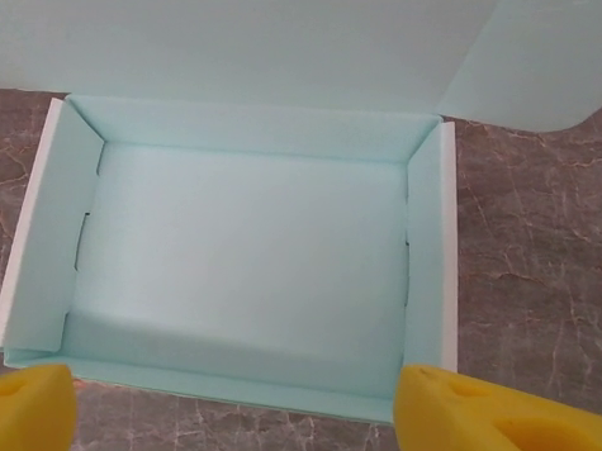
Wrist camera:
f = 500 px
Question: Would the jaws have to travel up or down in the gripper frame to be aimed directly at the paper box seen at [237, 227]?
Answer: For pointing at the paper box seen at [237, 227], the required vertical shift in the gripper frame is down.

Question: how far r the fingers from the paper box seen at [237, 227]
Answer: The paper box seen at [237, 227] sits 12.6 cm from the gripper's fingertips.

